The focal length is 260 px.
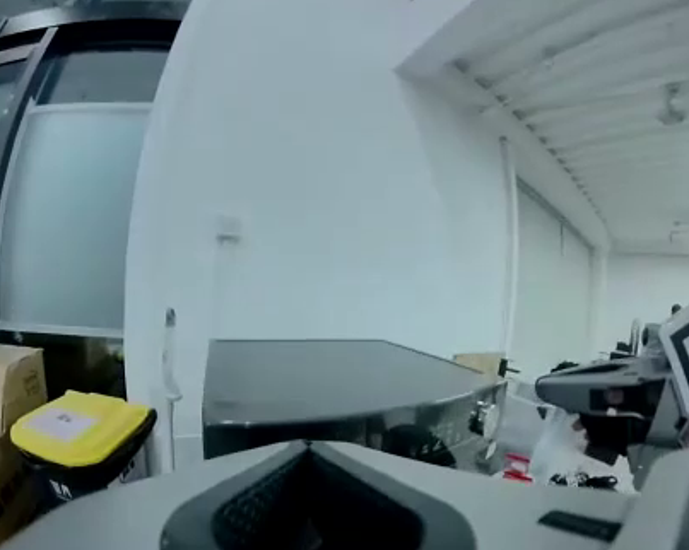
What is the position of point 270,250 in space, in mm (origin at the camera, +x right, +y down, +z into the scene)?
(-287, -102, 992)

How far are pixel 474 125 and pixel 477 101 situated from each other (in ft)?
0.623

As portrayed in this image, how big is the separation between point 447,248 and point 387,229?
443 mm

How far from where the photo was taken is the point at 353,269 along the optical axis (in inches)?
46.08

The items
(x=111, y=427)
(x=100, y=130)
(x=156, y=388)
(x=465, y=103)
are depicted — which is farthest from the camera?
(x=465, y=103)

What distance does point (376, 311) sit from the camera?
48.40 inches

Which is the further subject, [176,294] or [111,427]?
[176,294]

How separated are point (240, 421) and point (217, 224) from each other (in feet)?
2.746

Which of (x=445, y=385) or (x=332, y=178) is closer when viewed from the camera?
(x=445, y=385)

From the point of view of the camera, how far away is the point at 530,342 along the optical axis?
2.314 meters

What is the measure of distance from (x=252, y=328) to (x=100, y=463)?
68.0cm

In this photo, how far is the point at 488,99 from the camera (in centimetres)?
173.4

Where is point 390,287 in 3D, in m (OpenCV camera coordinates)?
(0.227, 0.061, 1.272)

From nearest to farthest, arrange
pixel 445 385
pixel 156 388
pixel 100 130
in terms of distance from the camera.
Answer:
pixel 445 385 < pixel 156 388 < pixel 100 130

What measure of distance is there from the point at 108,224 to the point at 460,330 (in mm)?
2024

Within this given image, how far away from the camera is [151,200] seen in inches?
30.55

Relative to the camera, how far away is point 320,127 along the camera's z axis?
3.701 feet

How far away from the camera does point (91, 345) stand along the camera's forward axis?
102.3 cm

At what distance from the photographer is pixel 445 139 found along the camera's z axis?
1550 mm

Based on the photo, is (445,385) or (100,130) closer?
(445,385)

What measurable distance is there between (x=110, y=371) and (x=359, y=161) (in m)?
1.827

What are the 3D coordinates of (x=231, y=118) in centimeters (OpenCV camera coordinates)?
(-43.7, -65.9, 93.5)

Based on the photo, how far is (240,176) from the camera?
94.6cm
